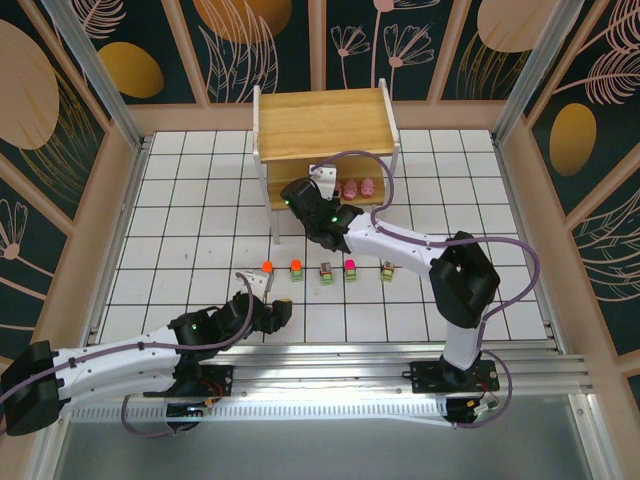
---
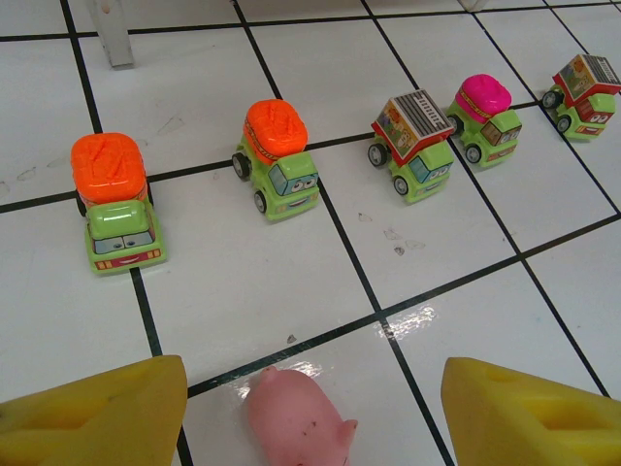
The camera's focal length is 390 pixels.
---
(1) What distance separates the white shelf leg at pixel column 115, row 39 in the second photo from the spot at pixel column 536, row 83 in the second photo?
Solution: Around 0.298 m, point to point.
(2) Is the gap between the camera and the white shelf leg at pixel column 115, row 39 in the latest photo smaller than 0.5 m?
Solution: yes
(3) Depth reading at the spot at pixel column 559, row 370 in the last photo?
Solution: Maybe 0.197 m.
